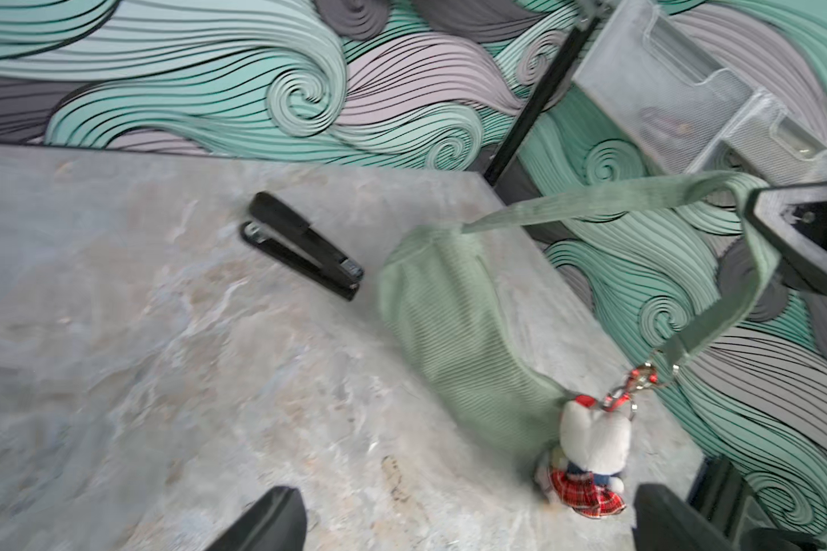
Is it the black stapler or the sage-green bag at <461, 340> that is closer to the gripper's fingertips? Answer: the sage-green bag
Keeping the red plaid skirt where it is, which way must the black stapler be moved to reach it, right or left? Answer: right
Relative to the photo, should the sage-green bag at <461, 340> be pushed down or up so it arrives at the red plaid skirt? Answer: down
